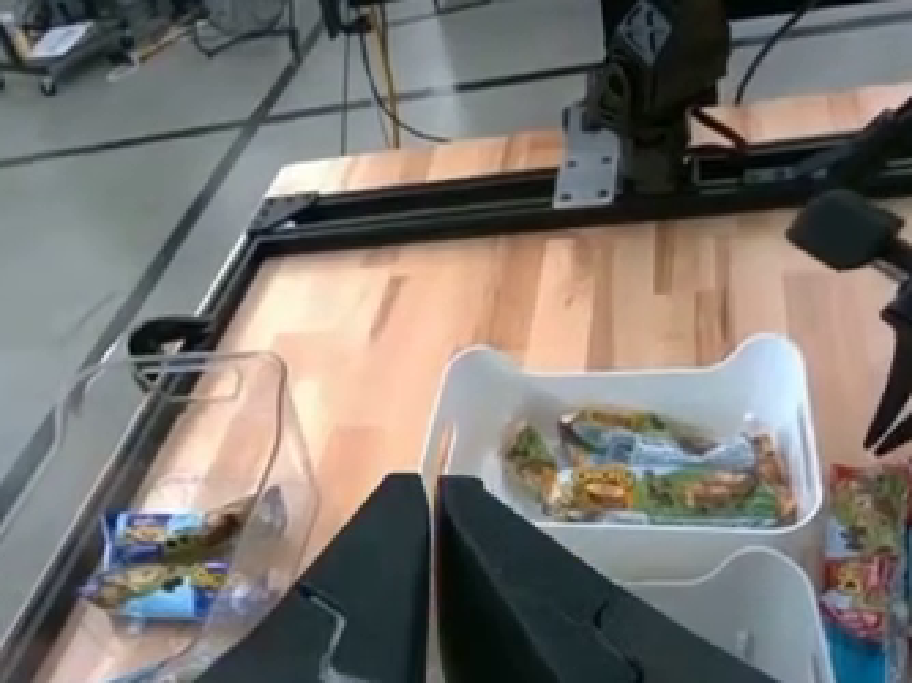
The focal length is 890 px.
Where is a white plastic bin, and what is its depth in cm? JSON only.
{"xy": [730, 392], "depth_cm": 50.4}
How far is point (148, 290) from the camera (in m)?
2.632
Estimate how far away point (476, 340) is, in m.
0.671
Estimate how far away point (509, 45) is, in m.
3.164
